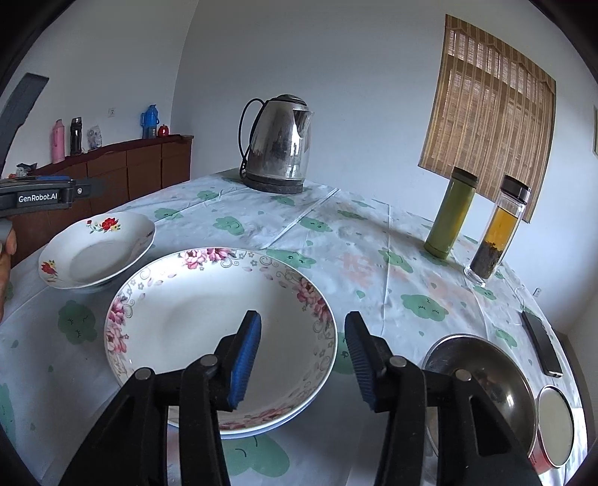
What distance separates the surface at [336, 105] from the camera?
It's about 144.0cm away.

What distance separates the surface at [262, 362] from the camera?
It's about 16.0cm away.

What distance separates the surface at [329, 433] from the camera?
It's about 12.2cm away.

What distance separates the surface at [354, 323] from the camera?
It's about 10.6cm away.

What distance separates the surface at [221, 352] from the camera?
It's about 8.4cm away.

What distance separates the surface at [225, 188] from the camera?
It's about 50.2cm away.

